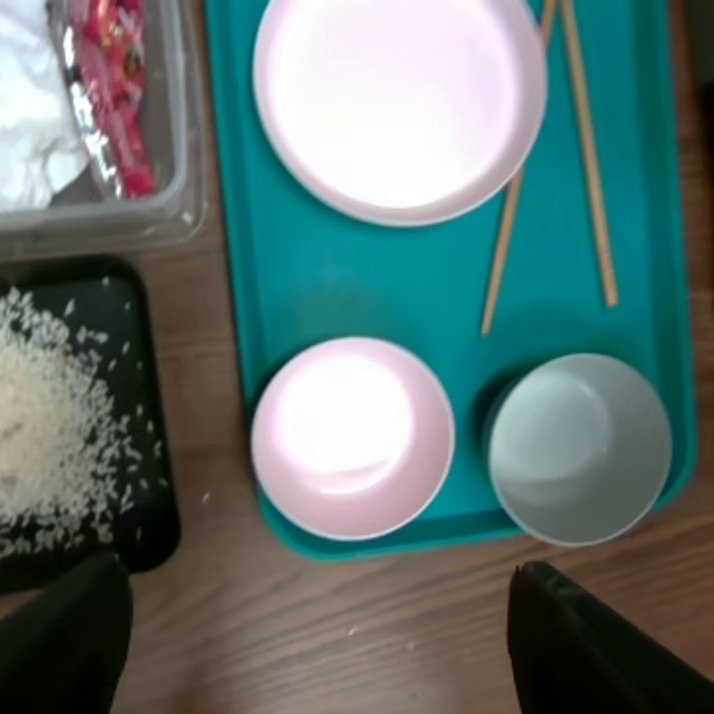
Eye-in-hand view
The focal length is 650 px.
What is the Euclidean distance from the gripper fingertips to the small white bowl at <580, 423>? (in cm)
approx. 39.0 cm
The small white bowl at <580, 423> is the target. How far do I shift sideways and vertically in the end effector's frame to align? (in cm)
right: 17.7 cm / down: 16.2 cm
